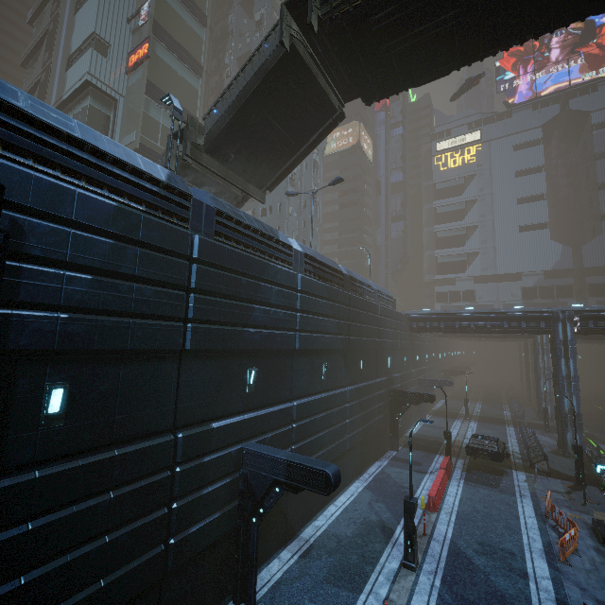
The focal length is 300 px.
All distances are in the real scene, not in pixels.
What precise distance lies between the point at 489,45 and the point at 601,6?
323 centimetres

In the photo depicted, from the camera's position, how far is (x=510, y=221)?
63.1 meters

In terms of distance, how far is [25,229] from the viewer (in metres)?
5.98

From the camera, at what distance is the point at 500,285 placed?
62562 mm

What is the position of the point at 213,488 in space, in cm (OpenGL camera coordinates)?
(-284, -591, -962)

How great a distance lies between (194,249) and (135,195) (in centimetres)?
210

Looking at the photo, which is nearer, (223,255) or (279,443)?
(223,255)

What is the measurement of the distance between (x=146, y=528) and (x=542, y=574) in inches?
580

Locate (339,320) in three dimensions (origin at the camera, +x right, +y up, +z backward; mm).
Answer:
(2245, -1108, -18188)

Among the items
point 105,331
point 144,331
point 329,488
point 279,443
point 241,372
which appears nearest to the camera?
point 105,331

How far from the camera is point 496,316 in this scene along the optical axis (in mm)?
28125

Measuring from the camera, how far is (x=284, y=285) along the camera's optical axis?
13.4m

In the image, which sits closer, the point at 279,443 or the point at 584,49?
the point at 279,443

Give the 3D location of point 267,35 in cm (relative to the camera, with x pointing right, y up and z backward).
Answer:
(-145, 1124, -1273)

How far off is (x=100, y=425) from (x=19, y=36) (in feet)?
329

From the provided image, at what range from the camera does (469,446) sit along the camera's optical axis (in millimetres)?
20672

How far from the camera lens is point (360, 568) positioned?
1179cm

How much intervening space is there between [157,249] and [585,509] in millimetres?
24963

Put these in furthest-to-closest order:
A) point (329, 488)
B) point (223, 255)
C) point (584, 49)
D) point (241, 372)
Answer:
point (584, 49) → point (241, 372) → point (223, 255) → point (329, 488)

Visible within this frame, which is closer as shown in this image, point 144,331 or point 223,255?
point 144,331

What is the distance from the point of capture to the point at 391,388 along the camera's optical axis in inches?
1018

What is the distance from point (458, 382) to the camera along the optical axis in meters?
74.8

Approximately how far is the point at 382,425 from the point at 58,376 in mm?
23144
